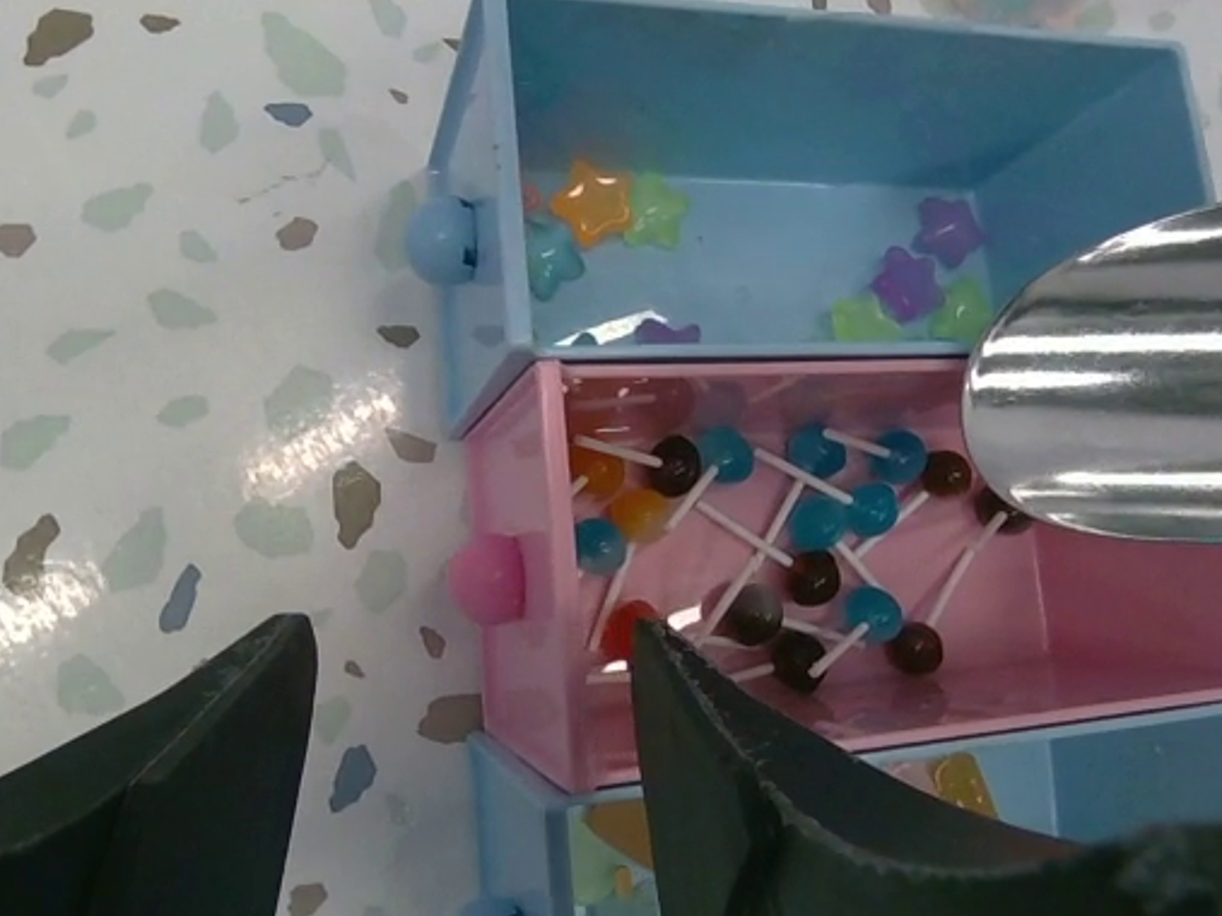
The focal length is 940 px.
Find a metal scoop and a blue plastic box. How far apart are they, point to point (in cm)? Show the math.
Metal scoop: at (1119, 401), depth ~ 16.1 cm
Blue plastic box: at (803, 128), depth ~ 23.7 cm
Gap in the image plane ~ 8.2 cm
Depth gap = 23.7 - 16.1 = 7.6 cm
Total distance = sqrt(gap in the image plane**2 + depth gap**2) = sqrt(8.2**2 + 7.6**2) = 11.2 cm
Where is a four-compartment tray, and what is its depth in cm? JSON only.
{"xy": [1066, 627], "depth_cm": 25.7}
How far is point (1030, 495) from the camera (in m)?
0.174
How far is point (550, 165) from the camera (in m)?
0.243
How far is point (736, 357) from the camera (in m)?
0.178
